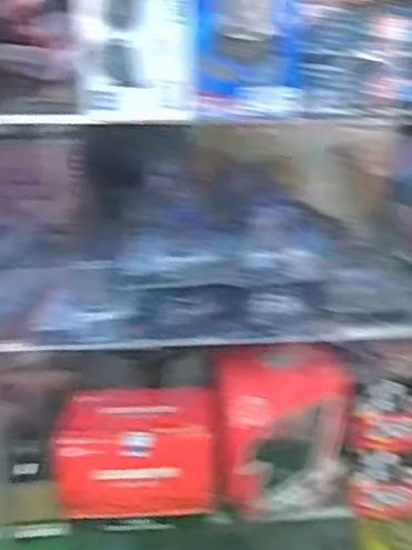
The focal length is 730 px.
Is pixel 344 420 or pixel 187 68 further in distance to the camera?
pixel 344 420

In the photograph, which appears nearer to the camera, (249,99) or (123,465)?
(249,99)

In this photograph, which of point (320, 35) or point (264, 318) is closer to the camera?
point (320, 35)

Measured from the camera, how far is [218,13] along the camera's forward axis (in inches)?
25.90

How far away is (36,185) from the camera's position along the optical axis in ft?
3.999

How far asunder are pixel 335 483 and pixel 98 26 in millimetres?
570

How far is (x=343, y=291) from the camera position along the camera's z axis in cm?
81.4

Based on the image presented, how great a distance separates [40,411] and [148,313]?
0.209m

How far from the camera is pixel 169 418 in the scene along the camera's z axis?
2.830 ft

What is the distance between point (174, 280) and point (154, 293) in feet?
0.220

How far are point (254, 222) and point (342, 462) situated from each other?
296 millimetres

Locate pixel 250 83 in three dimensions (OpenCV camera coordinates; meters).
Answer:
(0.041, -0.181, 0.677)

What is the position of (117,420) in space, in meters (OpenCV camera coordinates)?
(-0.094, 0.155, 0.843)

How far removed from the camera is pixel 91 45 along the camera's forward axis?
26.08 inches

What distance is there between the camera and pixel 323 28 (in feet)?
2.174

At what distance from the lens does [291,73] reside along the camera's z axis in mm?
674

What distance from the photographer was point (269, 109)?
68.4cm

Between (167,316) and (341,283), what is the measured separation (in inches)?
7.85

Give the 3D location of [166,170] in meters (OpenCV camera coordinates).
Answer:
(-0.059, -0.156, 1.092)

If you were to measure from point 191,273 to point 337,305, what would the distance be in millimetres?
166

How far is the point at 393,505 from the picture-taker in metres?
0.849
